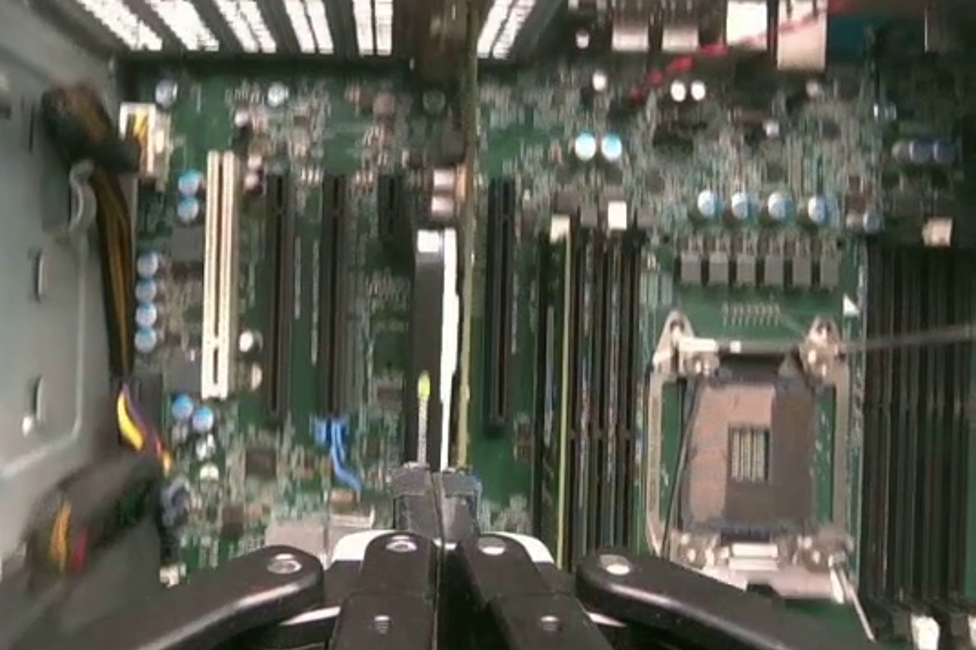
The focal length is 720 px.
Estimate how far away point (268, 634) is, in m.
0.093
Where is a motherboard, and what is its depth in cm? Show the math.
Pixel: (609, 286)
Edges: (139, 329), (945, 329)
Size in the image = 945 - 139 = 806 px
Physical size ≈ 30.4 cm
Distance from the camera = focal length × physical size / size in the image = 720 × 30.4 / 806 = 27.2 cm
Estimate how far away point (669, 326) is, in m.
0.268
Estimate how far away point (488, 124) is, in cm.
27.0
